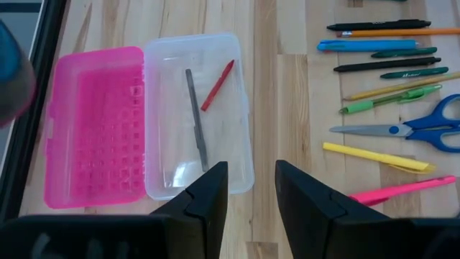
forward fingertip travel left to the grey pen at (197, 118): 22.2 centimetres.
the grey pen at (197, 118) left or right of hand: Left.
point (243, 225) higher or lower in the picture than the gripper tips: Lower.
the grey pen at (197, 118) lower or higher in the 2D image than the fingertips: Higher.
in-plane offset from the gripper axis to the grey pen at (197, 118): 6.0 centimetres to the left; 4.0 centimetres down.
